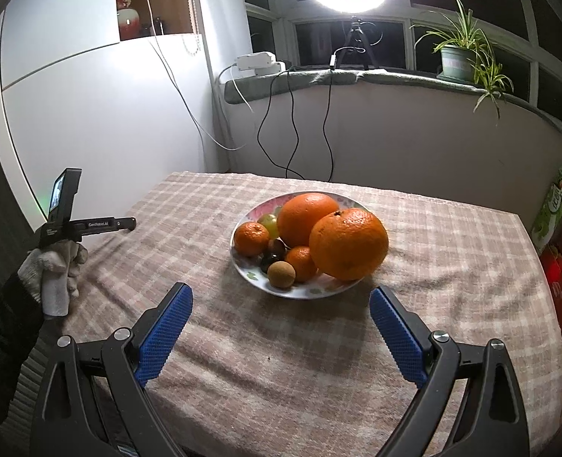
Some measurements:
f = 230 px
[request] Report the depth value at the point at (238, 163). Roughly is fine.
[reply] 80 cm.
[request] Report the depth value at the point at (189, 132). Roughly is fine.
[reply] 61 cm.
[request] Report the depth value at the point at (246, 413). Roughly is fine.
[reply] 14 cm.
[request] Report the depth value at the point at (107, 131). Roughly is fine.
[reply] 38 cm.
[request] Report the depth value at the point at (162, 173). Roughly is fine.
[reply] 56 cm.
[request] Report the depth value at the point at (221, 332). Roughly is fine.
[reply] 21 cm.
